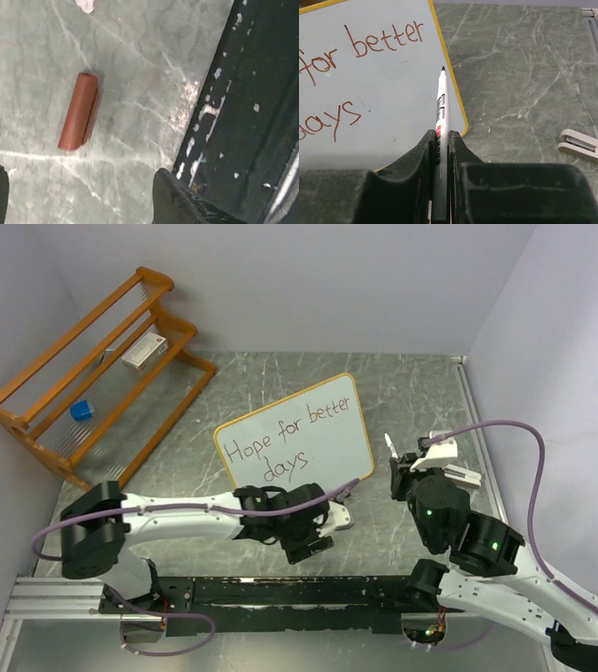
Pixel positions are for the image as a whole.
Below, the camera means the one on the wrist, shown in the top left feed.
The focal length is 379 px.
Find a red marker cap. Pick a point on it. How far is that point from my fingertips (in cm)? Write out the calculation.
Where the fingertips would meet: pixel (79, 172), depth ≈ 14.9 cm
Red marker cap: pixel (79, 110), depth ≈ 19.9 cm
Ahead = object depth - fingertip depth = 19.9 - 14.9 = 5.0 cm
Right of the fingertips ≈ -0.2 cm
Down from the fingertips ≈ -2.7 cm
Straight-line distance = √(ahead² + right² + down²) = √(5.0² + (-0.2)² + (-2.7)²) = 5.7 cm
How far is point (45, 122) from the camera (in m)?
0.209
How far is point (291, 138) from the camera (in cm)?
21.0
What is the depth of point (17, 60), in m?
0.199
